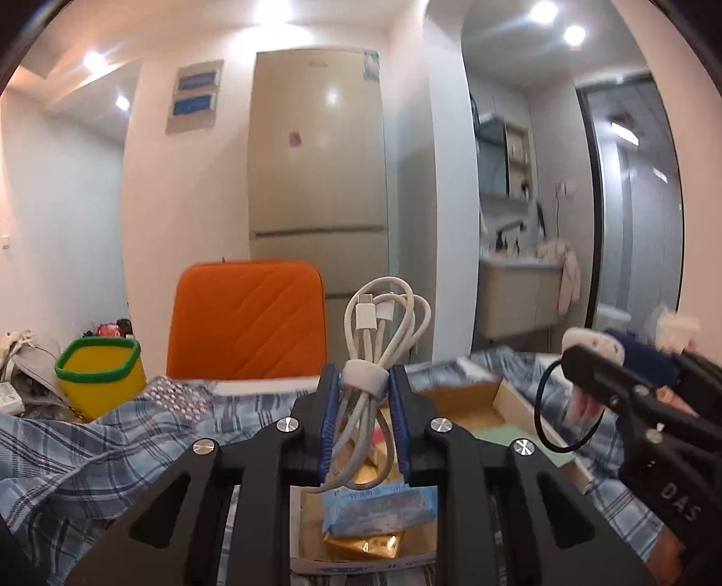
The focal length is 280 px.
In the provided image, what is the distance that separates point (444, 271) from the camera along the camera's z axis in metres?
1.205

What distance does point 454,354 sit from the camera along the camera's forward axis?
1327 mm

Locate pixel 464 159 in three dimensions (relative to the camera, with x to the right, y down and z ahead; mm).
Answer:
(487, -662, 1108)

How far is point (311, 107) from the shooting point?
847 millimetres

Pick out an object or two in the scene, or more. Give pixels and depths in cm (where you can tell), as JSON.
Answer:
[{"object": "bundled white cable", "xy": [378, 365]}, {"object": "blue snack pack", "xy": [379, 510], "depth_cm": 14.3}, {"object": "open cardboard box", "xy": [506, 397], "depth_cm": 28.1}]

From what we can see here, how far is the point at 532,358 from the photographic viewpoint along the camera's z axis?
395 millimetres

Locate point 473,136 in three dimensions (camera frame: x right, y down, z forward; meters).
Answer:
(0.552, -0.799, 1.089)

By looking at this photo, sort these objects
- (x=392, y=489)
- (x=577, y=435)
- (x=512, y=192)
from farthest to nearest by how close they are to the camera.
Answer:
(x=512, y=192)
(x=577, y=435)
(x=392, y=489)

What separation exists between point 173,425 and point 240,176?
1.380 meters

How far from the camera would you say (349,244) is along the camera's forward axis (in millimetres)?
1003

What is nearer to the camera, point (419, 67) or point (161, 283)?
point (419, 67)

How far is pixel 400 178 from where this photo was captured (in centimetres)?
147.0

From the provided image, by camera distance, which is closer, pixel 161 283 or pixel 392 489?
pixel 392 489

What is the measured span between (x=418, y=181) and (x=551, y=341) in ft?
5.155

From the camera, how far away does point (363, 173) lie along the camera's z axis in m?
0.956

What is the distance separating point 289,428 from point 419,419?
4.1cm

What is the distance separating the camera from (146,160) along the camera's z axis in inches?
43.21

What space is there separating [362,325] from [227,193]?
1471 millimetres
